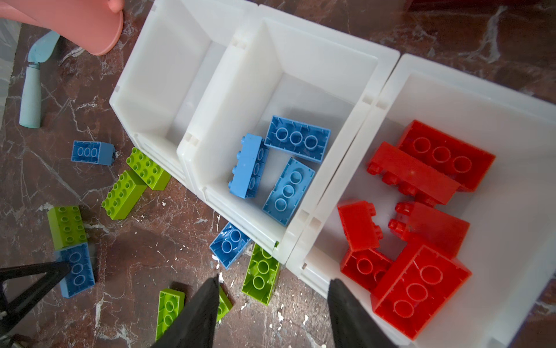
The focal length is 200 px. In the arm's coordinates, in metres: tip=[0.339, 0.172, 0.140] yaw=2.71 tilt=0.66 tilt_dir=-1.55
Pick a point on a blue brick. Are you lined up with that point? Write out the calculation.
Blue brick: at (298, 138)
Where the gripper would land, going straight down: (294, 253)
Gap right in the image: about -0.003 m
Gap up in the image: about 0.100 m
Image right, in the arm's axes = (cos(yaw), sin(yaw)) = (cos(2.71), sin(2.71)) = (-0.908, 0.418)
Image up, in the arm's axes = (-sin(yaw), cos(yaw)) = (-0.418, -0.908)
Move = gap right * image right + gap up * image up = -0.003 * (-0.908, 0.418) + 0.100 * (-0.418, -0.908) = (-0.039, -0.092) m
New position = tip + move = (0.339, 0.172) + (-0.039, -0.092) = (0.300, 0.080) m
Distance to move = sqrt((-0.039)^2 + (-0.092)^2) = 0.100 m
Lined up (within 0.02 m)? 0.100 >= 0.02, so no
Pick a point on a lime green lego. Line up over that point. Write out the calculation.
Lime green lego: at (147, 169)
Where the gripper would land, going straight down: (294, 253)
Gap right in the image: about -0.211 m
Gap up in the image: about 0.078 m
Image right, in the arm's axes = (cos(yaw), sin(yaw)) = (cos(2.71), sin(2.71)) = (-0.908, 0.418)
Image up, in the arm's axes = (-sin(yaw), cos(yaw)) = (-0.418, -0.908)
Move = gap right * image right + gap up * image up = -0.211 * (-0.908, 0.418) + 0.078 * (-0.418, -0.908) = (0.159, -0.159) m
New position = tip + move = (0.339, 0.172) + (0.159, -0.159) = (0.498, 0.013) m
Distance to move = sqrt(0.159^2 + (-0.159)^2) = 0.225 m
Lined up before moving (within 0.02 m)? 0.225 >= 0.02, so no
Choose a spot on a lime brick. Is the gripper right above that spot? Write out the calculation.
Lime brick: at (64, 216)
Where the gripper would land, going straight down: (294, 253)
Gap right in the image: about -0.372 m
Gap up in the image: about 0.015 m
Image right, in the arm's axes = (cos(yaw), sin(yaw)) = (cos(2.71), sin(2.71)) = (-0.908, 0.418)
Image up, in the arm's axes = (-sin(yaw), cos(yaw)) = (-0.418, -0.908)
Move = gap right * image right + gap up * image up = -0.372 * (-0.908, 0.418) + 0.015 * (-0.418, -0.908) = (0.332, -0.169) m
New position = tip + move = (0.339, 0.172) + (0.332, -0.169) = (0.671, 0.003) m
Distance to move = sqrt(0.332^2 + (-0.169)^2) = 0.373 m
Lined up (within 0.02 m)? 0.373 >= 0.02, so no
